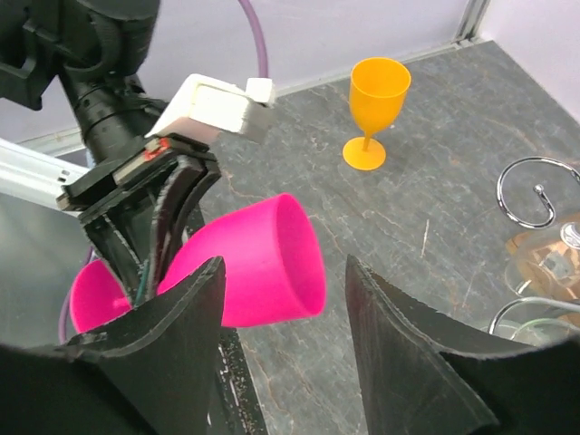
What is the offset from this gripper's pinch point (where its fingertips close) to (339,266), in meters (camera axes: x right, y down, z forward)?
(0.075, 0.055, 0.430)

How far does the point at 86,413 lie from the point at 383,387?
0.197ft

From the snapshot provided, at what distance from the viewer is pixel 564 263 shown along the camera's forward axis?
538 mm

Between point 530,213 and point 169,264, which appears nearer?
point 169,264

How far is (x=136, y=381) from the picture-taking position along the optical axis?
0.060 meters

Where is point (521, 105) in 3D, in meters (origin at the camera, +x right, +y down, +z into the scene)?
(0.444, -0.215, 0.747)

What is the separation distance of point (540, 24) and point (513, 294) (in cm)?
53.7

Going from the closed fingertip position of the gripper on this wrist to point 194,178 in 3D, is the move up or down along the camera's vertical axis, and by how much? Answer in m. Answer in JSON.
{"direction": "up", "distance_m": 0.045}

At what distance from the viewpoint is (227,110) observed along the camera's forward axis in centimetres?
24.7

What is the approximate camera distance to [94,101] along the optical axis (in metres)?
0.280

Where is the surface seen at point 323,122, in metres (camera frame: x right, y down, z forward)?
(0.062, -0.176, 0.730)

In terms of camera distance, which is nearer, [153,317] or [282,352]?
[153,317]

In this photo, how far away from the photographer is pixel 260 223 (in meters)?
0.227

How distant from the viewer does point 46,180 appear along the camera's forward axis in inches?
17.28

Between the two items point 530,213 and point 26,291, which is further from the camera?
point 530,213

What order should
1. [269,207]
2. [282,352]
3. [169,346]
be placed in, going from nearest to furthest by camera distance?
[169,346], [269,207], [282,352]

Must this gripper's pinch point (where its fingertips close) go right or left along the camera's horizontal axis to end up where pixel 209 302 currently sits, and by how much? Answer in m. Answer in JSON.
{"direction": "left", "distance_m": 0.022}

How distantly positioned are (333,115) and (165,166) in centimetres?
53.1

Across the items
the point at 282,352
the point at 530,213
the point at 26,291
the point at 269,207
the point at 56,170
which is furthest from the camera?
the point at 530,213

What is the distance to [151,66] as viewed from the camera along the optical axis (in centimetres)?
68.6

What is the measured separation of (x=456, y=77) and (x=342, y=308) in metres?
0.545

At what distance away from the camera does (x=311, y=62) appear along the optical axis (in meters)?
0.811

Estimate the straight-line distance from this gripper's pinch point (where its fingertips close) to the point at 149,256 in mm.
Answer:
163

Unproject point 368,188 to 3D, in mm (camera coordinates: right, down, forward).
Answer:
(130, -49, 652)

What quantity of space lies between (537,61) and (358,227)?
52.8 centimetres

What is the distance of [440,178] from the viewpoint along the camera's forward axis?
661 millimetres

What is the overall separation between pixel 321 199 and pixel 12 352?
60.9 cm
